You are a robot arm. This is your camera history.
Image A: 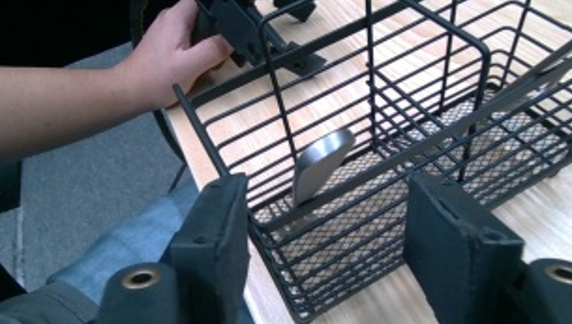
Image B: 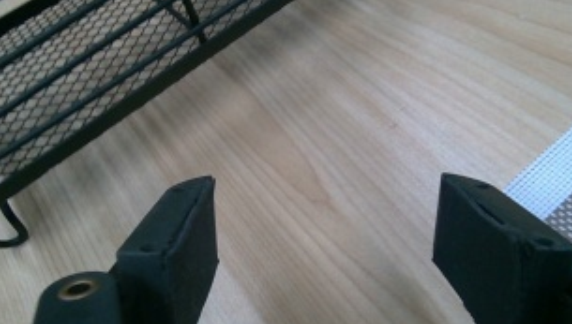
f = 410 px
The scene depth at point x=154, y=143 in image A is 135 cm.
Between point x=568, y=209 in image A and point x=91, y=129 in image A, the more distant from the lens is point x=91, y=129 in image A.
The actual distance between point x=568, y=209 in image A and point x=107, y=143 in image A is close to 138 cm.
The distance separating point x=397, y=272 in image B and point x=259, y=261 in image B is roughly 4 cm.
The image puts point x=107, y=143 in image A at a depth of 139 cm.
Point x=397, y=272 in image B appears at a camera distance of 12 cm.
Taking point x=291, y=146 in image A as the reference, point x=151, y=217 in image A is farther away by 16 cm.
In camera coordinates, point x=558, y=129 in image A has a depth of 25 cm.
